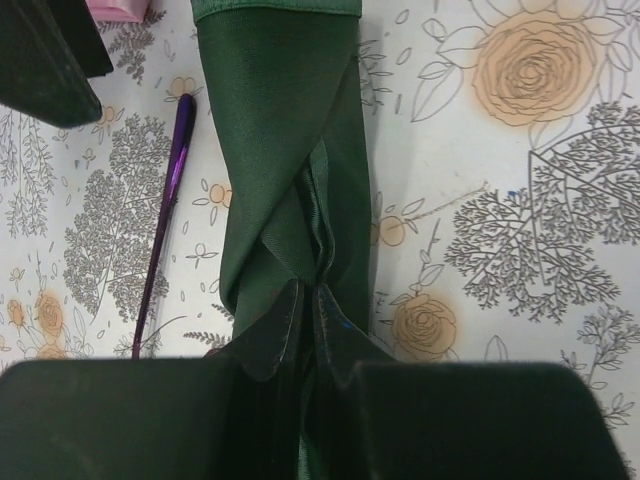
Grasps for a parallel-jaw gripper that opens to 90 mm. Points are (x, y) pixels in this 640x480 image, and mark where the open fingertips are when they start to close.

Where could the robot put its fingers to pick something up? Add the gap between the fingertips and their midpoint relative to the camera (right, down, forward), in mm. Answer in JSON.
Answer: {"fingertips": [[139, 266], [175, 284]], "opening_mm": 27, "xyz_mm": [-87, 18, 220]}

